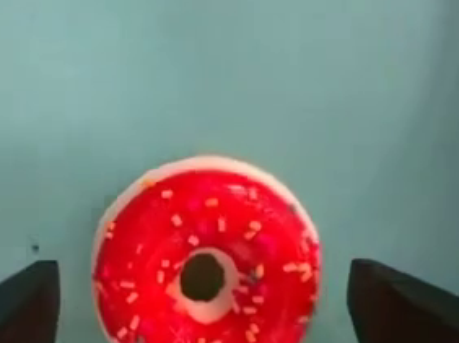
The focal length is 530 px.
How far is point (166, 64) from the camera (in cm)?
11.4
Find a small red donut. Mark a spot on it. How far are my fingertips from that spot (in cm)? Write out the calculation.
Where the fingertips would meet: pixel (217, 288), depth: about 10.9 cm
Small red donut: pixel (205, 296), depth: about 11.1 cm
Ahead = object depth - fingertip depth = 11.1 - 10.9 = 0.2 cm
Right of the fingertips: about -0.2 cm
Down from the fingertips: about 0.2 cm
Distance = sqrt(ahead^2 + right^2 + down^2) = sqrt(0.2^2 + (-0.2)^2 + 0.2^2) = 0.3 cm
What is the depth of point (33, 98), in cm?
11.4
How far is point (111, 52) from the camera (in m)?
0.113
